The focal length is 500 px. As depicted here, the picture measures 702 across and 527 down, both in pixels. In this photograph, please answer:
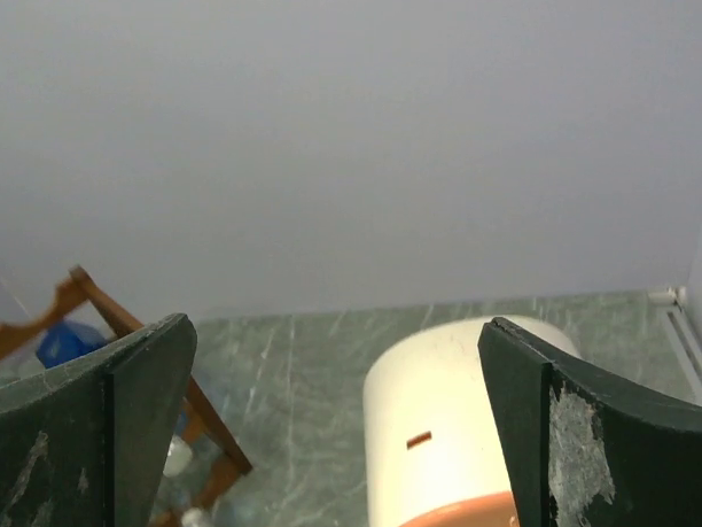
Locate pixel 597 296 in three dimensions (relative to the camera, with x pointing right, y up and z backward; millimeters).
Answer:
(382, -52, -766)

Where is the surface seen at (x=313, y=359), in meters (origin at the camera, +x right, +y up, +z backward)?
(-0.059, -0.153, -0.789)

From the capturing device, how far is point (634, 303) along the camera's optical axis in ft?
2.43

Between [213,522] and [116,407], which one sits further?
[213,522]

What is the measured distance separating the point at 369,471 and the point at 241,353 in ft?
1.54

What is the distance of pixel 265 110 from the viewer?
66.3cm

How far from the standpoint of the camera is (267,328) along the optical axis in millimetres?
870

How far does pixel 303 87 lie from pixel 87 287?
1.221ft

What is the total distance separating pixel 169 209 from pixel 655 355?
29.25 inches

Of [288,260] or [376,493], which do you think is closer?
[376,493]

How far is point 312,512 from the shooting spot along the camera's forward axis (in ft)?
1.97

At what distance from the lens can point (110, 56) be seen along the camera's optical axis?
64.6cm

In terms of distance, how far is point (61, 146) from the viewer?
0.74 m

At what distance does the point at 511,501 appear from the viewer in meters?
0.32

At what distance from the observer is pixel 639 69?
0.56m

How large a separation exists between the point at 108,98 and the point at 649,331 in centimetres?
82.5

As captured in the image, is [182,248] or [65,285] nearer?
[65,285]
